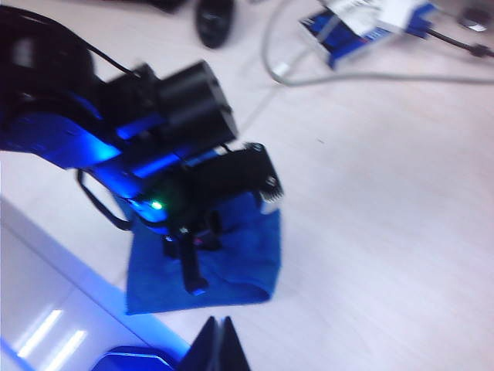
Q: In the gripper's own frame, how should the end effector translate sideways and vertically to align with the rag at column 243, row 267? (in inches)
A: Left 0.2 inches, down 7.6 inches.
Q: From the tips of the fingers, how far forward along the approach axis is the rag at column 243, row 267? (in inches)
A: 8.4 inches.
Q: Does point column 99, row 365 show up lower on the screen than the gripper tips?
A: Yes.
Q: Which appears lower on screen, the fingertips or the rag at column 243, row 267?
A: The fingertips.
